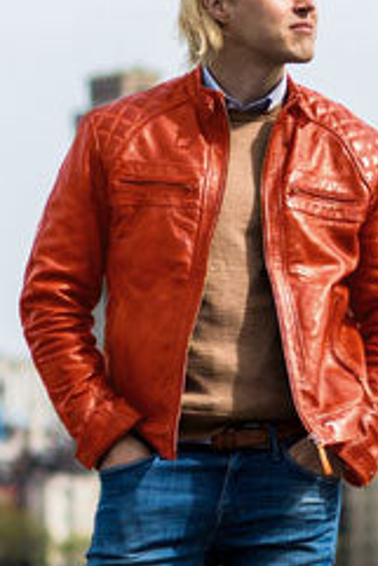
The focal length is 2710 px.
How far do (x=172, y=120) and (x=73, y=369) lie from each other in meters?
0.53

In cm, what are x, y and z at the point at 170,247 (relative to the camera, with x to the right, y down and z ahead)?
(-4, -7, 506)

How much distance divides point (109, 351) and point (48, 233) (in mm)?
268

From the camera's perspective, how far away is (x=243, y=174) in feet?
17.0

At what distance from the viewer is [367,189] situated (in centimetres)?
525

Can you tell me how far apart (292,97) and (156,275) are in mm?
511

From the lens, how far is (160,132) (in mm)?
5180

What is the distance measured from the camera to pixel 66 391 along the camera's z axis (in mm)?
5054

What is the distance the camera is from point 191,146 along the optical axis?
516 cm

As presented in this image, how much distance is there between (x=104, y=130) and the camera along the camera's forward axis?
17.0 ft

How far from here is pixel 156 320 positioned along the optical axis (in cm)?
504

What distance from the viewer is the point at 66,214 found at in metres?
5.20

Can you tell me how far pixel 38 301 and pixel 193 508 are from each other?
530 mm

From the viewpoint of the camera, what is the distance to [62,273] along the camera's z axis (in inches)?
205

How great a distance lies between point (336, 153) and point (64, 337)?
64 centimetres

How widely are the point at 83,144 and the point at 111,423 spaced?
0.57m

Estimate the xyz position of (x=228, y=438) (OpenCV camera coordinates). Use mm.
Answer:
(74, 288, 5031)

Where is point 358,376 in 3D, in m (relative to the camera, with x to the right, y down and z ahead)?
(0.32, 0.18, 5.17)
